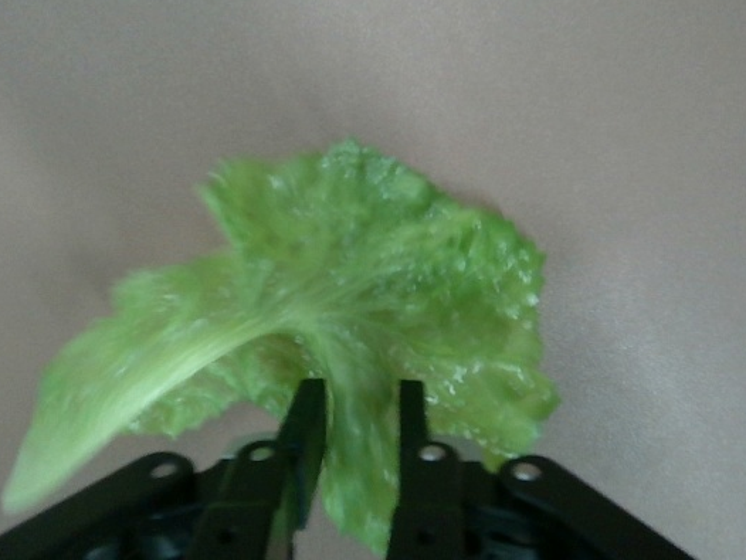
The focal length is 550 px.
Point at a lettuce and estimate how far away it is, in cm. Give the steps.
Position in the image: (356, 280)
Edge pixels: (106, 317), (538, 366)
Size in the image = sqrt((538 - 106)^2 + (366 - 317)^2) = 435 px
True size ≈ 13.5 cm
Depth = focal length * true size / size in the image = 550 * 13.5 / 435 = 17.1 cm
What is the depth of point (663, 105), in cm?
18.3
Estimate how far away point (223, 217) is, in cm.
17.3
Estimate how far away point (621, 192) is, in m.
0.190
